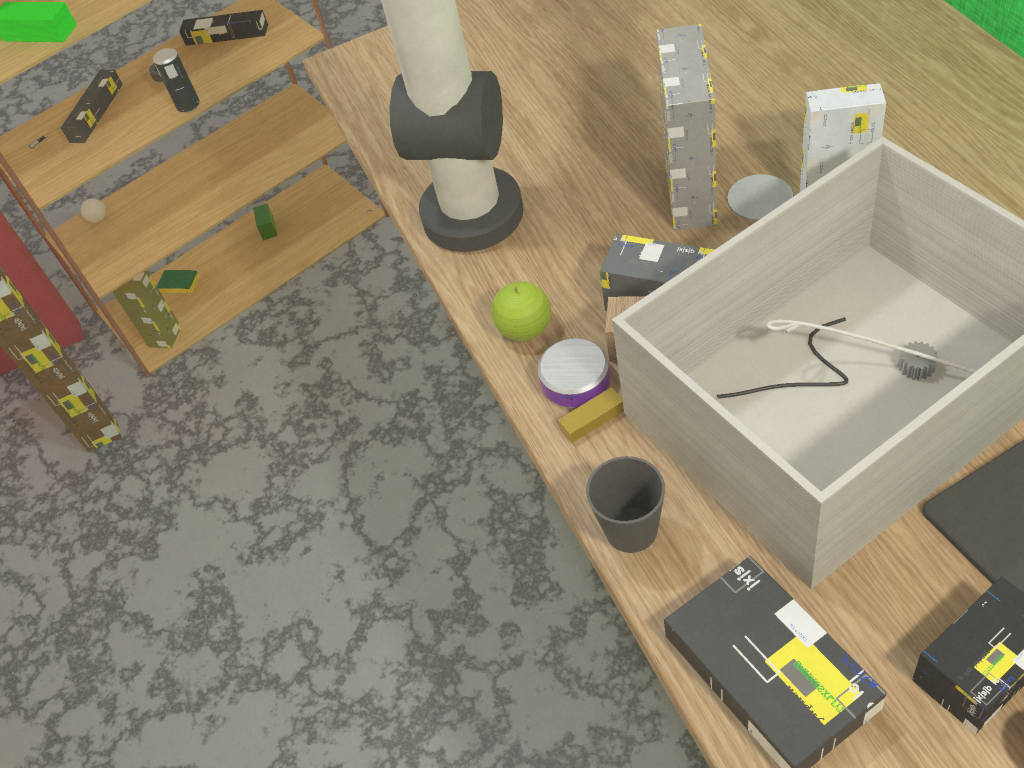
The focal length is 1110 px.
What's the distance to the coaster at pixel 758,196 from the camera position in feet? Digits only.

4.8

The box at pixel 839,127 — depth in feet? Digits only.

4.4

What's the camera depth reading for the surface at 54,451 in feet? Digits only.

8.6

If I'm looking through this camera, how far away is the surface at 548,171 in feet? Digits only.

5.2

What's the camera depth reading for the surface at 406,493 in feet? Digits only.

7.8

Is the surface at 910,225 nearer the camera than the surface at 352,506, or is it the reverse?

surface at 910,225

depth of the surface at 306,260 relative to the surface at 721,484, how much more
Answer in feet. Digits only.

5.6

